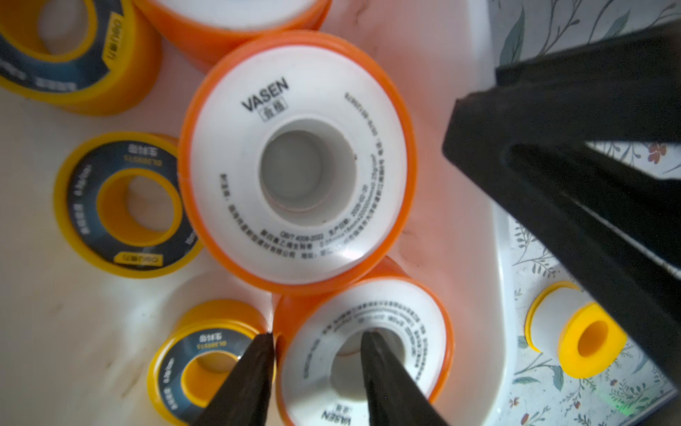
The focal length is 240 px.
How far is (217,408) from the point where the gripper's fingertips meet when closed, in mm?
49

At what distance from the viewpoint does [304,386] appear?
0.073m

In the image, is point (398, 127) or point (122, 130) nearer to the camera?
point (398, 127)

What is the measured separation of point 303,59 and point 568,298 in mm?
227

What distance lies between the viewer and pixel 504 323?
78 mm

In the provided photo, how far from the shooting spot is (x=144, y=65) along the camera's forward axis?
91mm

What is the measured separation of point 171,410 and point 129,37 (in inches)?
5.92

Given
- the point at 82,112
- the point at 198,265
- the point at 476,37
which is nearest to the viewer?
the point at 476,37

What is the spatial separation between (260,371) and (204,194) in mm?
47

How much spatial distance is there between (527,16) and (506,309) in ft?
0.471

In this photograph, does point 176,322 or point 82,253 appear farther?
point 176,322

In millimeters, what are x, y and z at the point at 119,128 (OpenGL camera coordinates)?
(-86, 32, -100)

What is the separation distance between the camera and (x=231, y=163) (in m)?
0.063

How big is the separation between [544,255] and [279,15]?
0.686 ft

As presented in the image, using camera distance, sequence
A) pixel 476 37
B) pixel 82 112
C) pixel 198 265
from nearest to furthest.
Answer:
pixel 476 37 < pixel 82 112 < pixel 198 265

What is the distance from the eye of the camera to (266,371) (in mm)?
69

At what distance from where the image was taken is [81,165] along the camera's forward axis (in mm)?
89

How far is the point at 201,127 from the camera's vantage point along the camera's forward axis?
0.061m

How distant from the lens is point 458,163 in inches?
2.70

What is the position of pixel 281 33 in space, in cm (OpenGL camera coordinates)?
(-1.1, 4.2, -6.0)

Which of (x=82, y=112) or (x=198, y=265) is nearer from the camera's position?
(x=82, y=112)

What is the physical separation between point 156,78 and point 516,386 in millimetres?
308

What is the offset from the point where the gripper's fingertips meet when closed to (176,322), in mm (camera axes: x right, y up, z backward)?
(-75, -2, -25)

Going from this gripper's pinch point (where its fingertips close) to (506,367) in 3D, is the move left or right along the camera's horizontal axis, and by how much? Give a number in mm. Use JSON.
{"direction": "right", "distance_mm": 62}

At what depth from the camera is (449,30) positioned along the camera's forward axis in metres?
0.067

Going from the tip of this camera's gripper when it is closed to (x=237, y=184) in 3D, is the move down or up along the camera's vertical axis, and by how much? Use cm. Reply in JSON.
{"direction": "up", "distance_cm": 5.7}

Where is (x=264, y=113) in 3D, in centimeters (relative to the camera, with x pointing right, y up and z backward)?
(-1.6, 2.4, -6.3)
